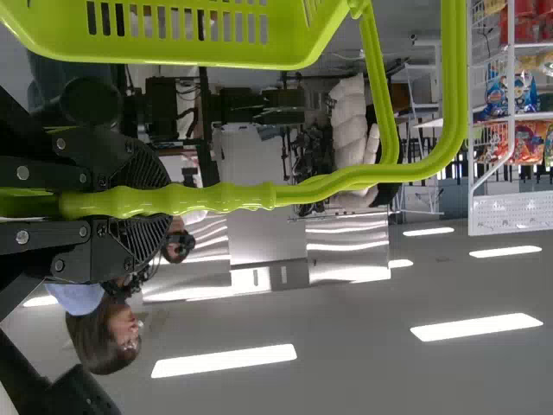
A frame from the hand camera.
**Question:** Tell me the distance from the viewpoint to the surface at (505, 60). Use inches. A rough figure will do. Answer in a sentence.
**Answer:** In this image, the depth of the surface at (505, 60) is roughly 57 inches.

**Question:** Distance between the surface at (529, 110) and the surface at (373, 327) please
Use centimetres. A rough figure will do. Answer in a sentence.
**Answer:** The actual distance between the surface at (529, 110) and the surface at (373, 327) is close to 259 centimetres.

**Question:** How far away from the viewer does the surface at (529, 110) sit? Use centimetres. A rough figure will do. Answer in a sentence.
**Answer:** In camera coordinates, the surface at (529, 110) has a depth of 155 centimetres.

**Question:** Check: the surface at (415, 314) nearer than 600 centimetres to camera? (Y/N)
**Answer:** Y

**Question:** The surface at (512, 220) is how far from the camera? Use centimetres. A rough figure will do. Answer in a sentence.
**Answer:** The camera sees the surface at (512, 220) at a depth of 166 centimetres.

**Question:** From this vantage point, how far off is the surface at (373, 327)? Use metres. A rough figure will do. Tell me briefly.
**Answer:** The depth of the surface at (373, 327) is 3.50 metres.

